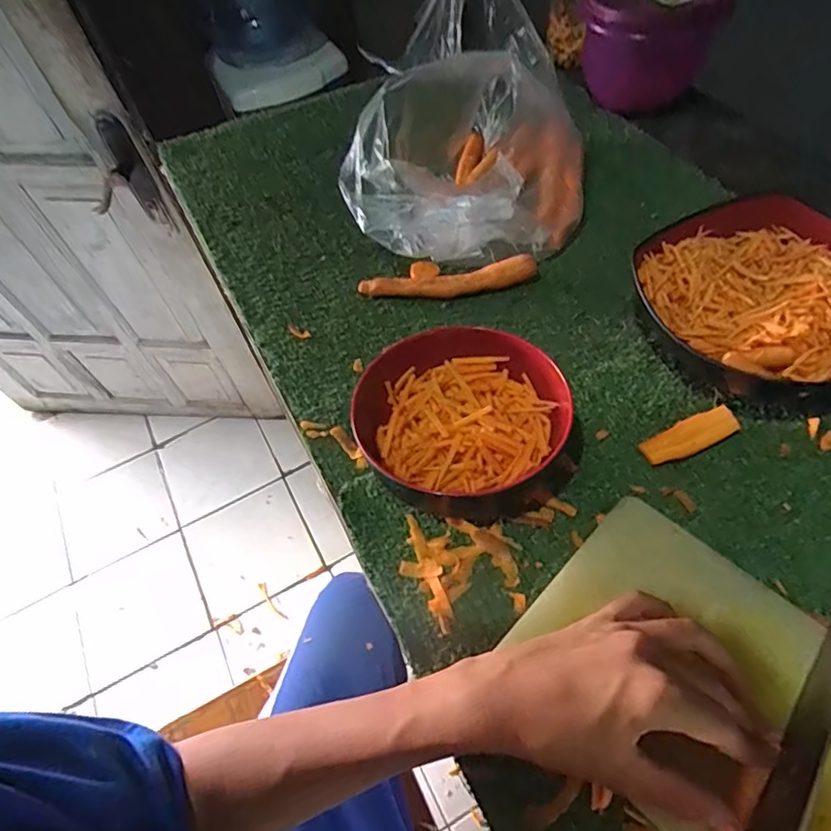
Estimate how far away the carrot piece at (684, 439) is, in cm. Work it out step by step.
Edge pixels: (645, 458), (734, 415)
Actual size ≈ 7.2 cm
Size in pixels = √((734 − 645)² + (458 − 415)²) = 99 px
Focal length ≈ 550 px
Distance from the camera = focal length × actual size / size in pixels = 550 × 7.2 / 99 = 40.0 cm
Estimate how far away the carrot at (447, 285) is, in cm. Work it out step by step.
Edge pixels: (357, 286), (537, 273)
Actual size ≈ 16.5 cm
Size in pixels = √((537 − 357)² + (286 − 273)²) = 180 px
Distance from the camera = focal length × actual size / size in pixels = 550 × 16.5 / 180 = 50.4 cm
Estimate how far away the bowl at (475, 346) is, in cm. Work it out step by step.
Edge pixels: (351, 410), (573, 410)
Actual size ≈ 16.1 cm
Size in pixels = 573 − 351 = 222 px
Distance from the camera = focal length × actual size / size in pixels = 550 × 16.1 / 222 = 39.9 cm
